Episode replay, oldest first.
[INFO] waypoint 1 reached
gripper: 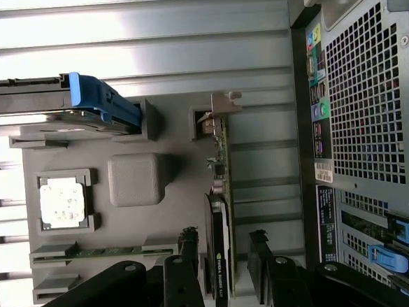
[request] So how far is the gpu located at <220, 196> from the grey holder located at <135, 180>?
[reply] It comes to 9.1 cm.
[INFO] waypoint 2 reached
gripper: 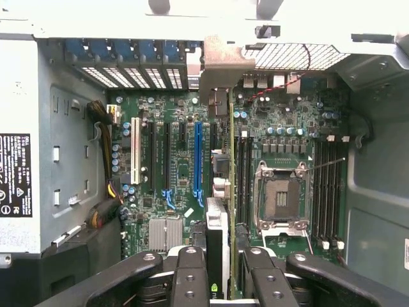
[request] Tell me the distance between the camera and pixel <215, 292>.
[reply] 12.3 cm.
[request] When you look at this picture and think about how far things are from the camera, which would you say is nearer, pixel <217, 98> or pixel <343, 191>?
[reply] The nearer one is pixel <217, 98>.
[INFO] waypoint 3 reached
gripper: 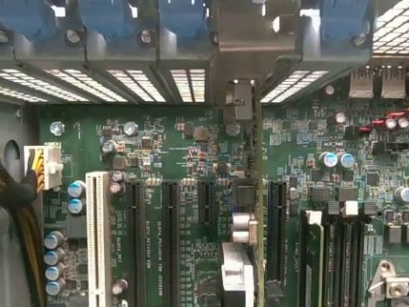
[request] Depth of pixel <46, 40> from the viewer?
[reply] 10.8 cm.
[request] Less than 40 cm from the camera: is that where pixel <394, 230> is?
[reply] Yes
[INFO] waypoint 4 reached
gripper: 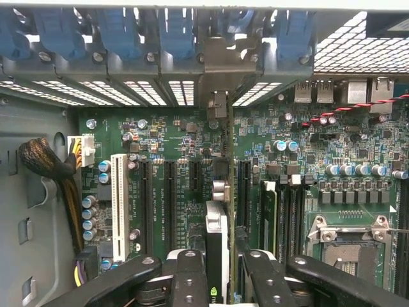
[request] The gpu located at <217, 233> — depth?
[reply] About 13.2 cm.
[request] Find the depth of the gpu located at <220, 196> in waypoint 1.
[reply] About 22.3 cm from the camera.
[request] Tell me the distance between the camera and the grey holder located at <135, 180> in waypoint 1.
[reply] 14.9 cm.
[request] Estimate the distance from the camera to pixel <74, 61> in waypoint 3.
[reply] Somewhere near 11.2 cm.
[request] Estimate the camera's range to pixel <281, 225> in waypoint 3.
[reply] 21.4 cm from the camera.
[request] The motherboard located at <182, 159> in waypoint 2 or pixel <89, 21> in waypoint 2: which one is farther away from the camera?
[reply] That's the motherboard located at <182, 159> in waypoint 2.
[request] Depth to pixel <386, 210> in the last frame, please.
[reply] The camera is 21.9 cm from pixel <386, 210> in the last frame.
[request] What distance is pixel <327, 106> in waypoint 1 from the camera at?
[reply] Close to 24.2 cm.
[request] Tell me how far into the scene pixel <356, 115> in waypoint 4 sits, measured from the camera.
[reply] Around 21.2 cm.
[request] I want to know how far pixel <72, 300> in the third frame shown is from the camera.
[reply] It's about 21.6 cm away.
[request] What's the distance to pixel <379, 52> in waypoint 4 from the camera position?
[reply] It's 13.2 cm away.
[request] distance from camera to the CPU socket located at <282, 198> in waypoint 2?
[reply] Looks like 34.4 cm.
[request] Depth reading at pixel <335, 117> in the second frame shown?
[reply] Around 33.8 cm.
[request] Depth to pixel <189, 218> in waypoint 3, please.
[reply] About 21.8 cm from the camera.
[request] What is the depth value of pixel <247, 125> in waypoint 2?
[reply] Depth: 33.9 cm.
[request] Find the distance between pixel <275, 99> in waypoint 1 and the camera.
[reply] 29.3 cm.
